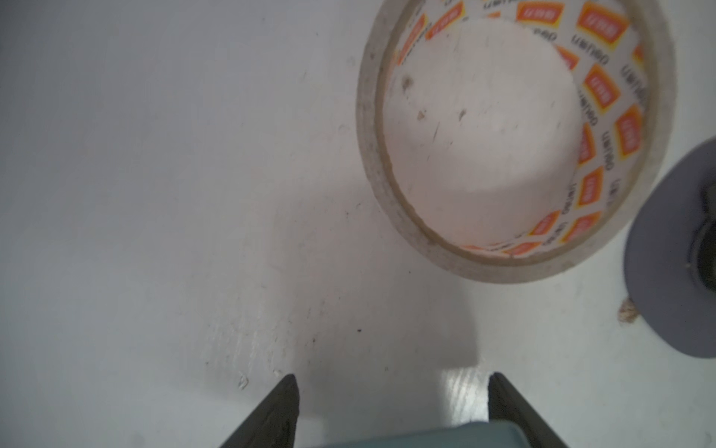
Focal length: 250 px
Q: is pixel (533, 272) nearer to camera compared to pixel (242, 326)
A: Yes
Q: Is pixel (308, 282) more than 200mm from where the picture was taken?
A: No
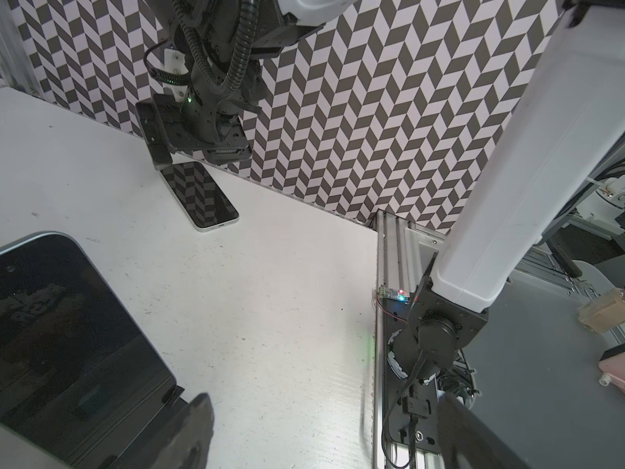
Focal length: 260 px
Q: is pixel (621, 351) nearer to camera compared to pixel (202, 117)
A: No
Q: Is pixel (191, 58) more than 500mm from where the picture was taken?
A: No
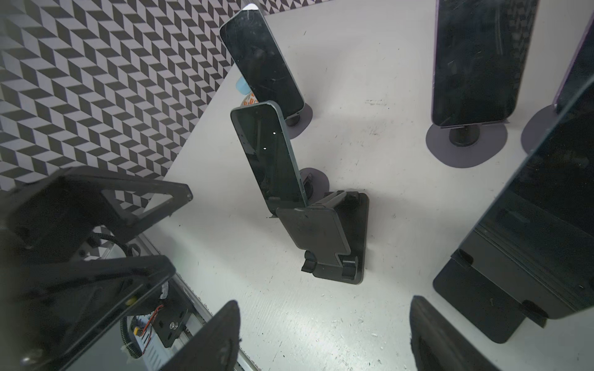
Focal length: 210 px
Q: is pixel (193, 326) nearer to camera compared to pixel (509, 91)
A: No
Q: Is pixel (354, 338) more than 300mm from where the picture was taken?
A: No
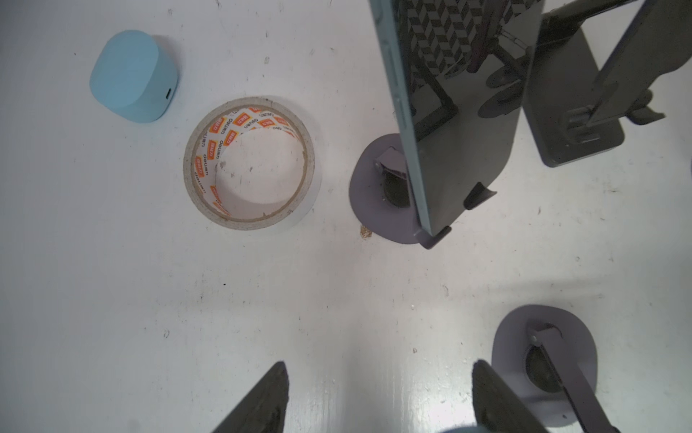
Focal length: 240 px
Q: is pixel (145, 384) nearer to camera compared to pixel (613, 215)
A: Yes
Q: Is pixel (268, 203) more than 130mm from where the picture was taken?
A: Yes
